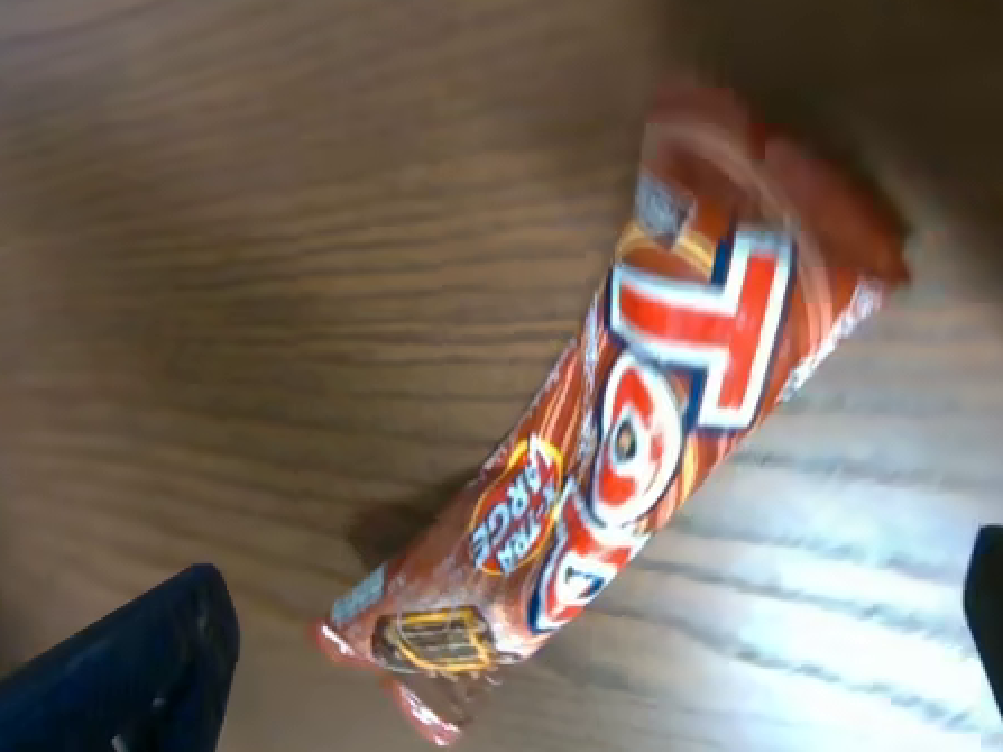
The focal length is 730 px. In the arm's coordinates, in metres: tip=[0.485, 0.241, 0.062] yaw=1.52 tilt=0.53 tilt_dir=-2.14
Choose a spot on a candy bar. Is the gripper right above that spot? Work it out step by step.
Candy bar: pixel (631, 461)
Going straight down, the gripper lands at: (680, 508)
Offset right in the picture ≈ -0.008 m
Offset up in the picture ≈ 0.009 m
Picture right, in the arm's axes = (cos(yaw), sin(yaw)) = (cos(1.52), sin(1.52)) = (0.051, 0.999)
Picture up, in the arm's axes = (-sin(yaw), cos(yaw)) = (-0.999, 0.051)
Move = offset right × picture right + offset up × picture up = -0.008 × (0.051, 0.999) + 0.009 × (-0.999, 0.051) = (-0.009, -0.008) m
New position = tip + move = (0.485, 0.241) + (-0.009, -0.008) = (0.476, 0.233) m
Length of the move = √((-0.009)² + (-0.008)²) = 0.012 m
Lined up (within 0.02 m)? 0.012 < 0.02, so yes
